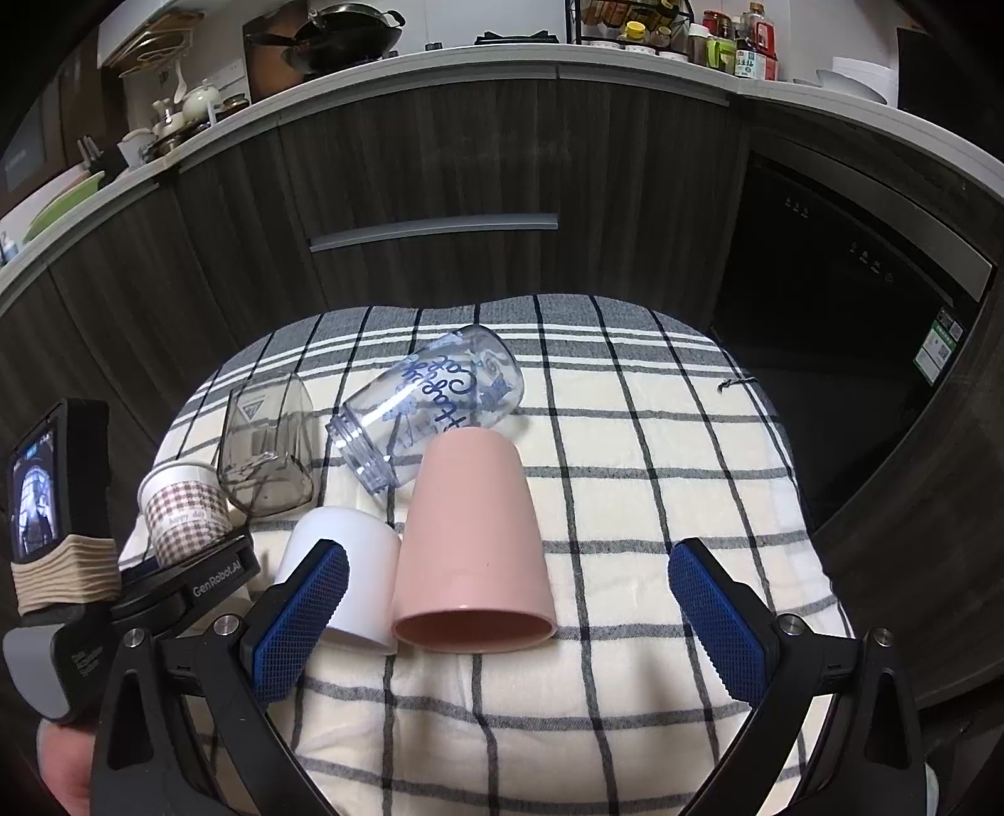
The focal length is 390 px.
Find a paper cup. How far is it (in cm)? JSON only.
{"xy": [182, 503], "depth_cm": 17.0}
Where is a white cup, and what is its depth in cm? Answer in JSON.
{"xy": [361, 621], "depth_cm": 14.2}
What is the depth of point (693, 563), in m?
0.092
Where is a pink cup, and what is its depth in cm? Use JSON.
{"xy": [472, 587], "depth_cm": 13.6}
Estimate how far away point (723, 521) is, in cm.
22.0
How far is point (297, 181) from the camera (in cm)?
64.0
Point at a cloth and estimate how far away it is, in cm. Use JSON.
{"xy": [639, 454], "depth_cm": 26.0}
